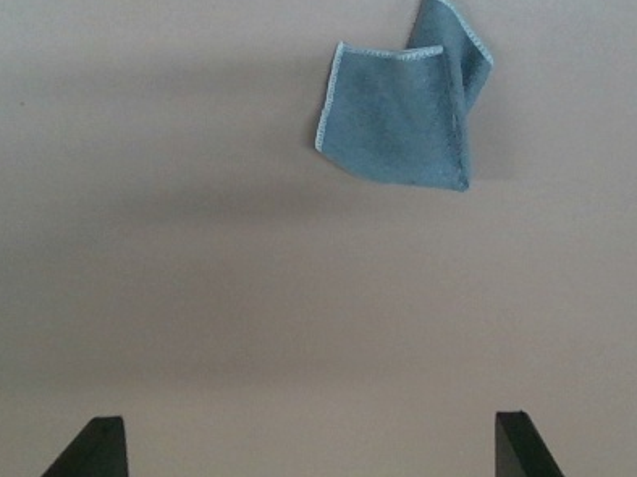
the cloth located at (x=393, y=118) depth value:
50.1 centimeters.
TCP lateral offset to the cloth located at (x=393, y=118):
4.4 centimeters right.
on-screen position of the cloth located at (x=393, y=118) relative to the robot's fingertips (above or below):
Above.
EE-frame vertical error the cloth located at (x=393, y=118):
8.1 centimeters up.
